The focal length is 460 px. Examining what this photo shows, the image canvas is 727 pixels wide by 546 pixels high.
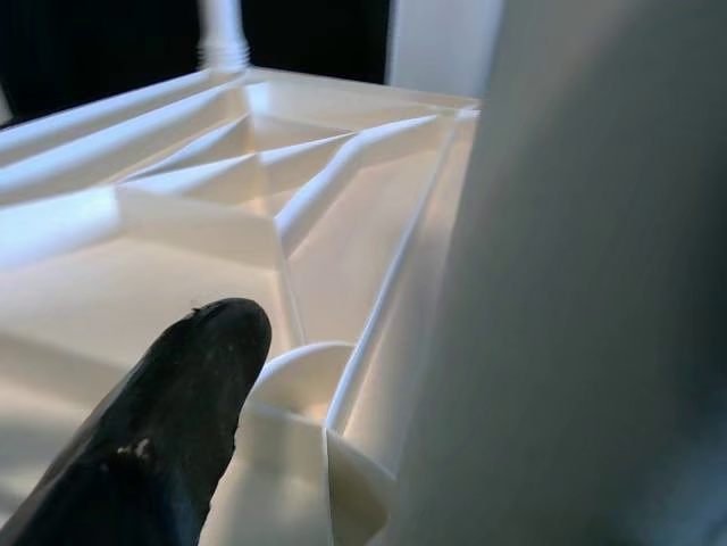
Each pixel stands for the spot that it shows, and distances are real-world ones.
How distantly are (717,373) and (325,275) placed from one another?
15.9 cm

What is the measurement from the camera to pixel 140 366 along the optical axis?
81mm

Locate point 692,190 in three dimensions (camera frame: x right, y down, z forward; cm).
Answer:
(5.4, -1.3, 7.4)

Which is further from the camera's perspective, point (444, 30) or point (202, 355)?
point (444, 30)

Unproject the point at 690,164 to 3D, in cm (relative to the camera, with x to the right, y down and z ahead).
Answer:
(5.5, -1.8, 7.6)

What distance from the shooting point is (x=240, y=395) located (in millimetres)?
91

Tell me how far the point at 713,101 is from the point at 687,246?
27 mm

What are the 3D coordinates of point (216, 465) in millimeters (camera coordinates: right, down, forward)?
(-24, 32, 73)

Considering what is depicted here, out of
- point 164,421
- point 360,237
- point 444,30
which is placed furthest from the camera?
point 444,30

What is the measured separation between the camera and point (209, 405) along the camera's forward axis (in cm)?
7.1

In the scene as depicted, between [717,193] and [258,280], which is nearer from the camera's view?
[717,193]

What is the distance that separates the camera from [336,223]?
0.26m

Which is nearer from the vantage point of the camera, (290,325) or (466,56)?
(290,325)

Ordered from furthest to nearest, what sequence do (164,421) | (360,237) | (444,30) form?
(444,30) → (360,237) → (164,421)

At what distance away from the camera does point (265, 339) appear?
0.350 feet

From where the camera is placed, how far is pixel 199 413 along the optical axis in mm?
68

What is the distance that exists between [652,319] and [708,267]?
0.01 m

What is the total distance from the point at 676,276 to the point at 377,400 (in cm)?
9.0

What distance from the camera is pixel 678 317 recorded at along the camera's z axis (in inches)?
2.75

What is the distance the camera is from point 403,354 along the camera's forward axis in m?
0.16

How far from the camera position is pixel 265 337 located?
10.7cm

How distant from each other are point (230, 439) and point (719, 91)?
0.370ft
